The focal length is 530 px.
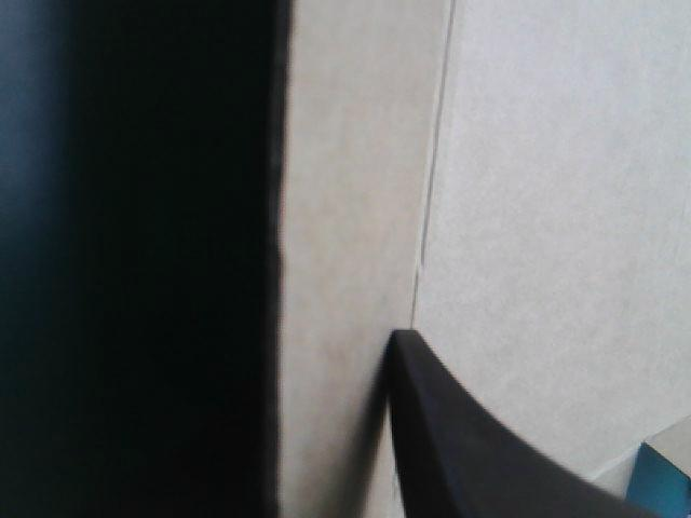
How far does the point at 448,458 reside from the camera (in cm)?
7.1

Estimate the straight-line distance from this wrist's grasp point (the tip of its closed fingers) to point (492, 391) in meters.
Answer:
0.09

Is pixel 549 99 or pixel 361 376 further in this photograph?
pixel 549 99

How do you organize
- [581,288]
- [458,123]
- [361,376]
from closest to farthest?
[361,376] < [458,123] < [581,288]

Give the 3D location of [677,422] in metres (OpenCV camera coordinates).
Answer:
(0.196, 0.111, 0.314)

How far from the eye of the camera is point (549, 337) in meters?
0.20

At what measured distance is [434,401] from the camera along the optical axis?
86 millimetres

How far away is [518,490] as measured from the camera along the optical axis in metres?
0.06

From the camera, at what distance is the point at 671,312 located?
0.27m

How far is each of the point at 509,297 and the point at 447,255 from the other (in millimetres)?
38

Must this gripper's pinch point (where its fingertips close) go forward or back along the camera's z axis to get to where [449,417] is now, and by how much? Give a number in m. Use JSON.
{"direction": "back", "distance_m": 0.039}

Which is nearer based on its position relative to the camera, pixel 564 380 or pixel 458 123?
pixel 458 123

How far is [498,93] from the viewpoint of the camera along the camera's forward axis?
0.15 m

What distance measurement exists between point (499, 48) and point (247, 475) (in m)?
0.13

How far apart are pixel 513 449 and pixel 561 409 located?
171 millimetres

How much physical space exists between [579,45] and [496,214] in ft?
0.20

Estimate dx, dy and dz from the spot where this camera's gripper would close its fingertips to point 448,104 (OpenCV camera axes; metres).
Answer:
(0.027, -0.066, 0.022)

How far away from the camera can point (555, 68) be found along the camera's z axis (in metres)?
0.17

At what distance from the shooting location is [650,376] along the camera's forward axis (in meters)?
0.27

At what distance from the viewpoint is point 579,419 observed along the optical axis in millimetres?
235

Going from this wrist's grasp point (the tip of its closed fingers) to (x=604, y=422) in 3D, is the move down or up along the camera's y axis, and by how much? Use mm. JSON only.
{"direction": "down", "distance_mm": 57}

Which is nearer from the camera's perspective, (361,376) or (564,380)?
(361,376)

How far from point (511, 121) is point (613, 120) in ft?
0.19

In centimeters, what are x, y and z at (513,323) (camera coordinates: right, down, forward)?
(6.0, 3.2, 18.6)

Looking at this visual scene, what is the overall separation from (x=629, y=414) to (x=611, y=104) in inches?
6.46

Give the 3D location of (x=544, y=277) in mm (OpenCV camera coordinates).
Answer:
(73, 16, 192)

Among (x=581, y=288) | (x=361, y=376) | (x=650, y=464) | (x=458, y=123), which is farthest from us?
(x=650, y=464)
